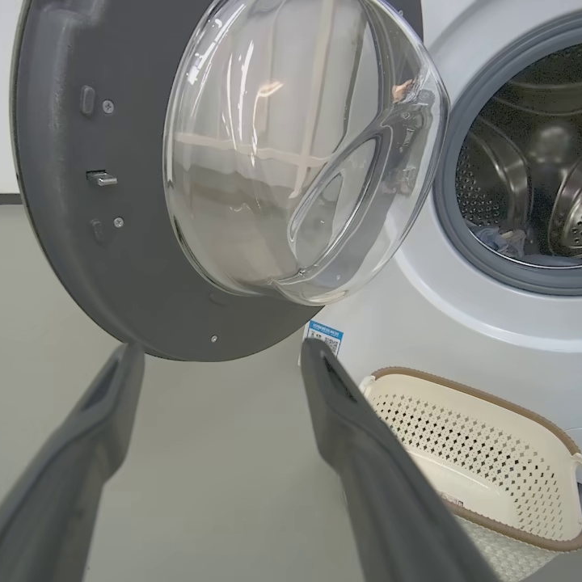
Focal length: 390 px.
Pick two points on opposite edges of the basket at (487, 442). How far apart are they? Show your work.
Actual size ≈ 25.1 cm
Edge pixels: (439, 377), (568, 551)
Apparent size = √((568 - 439)² + (551 - 377)²) = 217 px
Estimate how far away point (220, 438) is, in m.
0.621
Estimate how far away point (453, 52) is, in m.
0.454
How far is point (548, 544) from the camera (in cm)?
37.0
